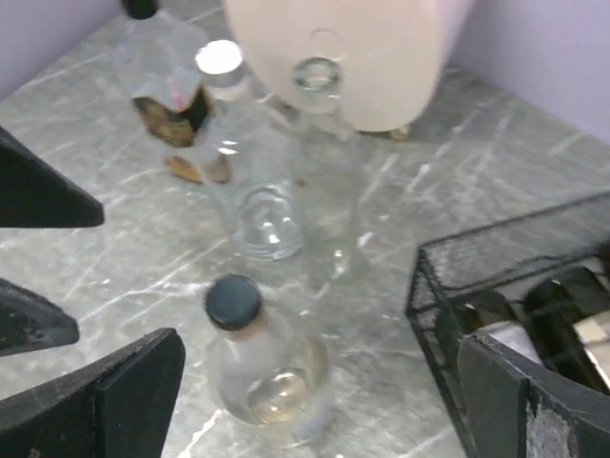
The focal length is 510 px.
<question>Pick the silver cap seen at (218, 58) as your reference: is the wine bottle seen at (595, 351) to the left or to the right in the frame?</question>
<answer>right</answer>
<question>do the fingertips overshoot the wine bottle when the gripper goes 0.06 m forward? True or false?</question>
<answer>false</answer>
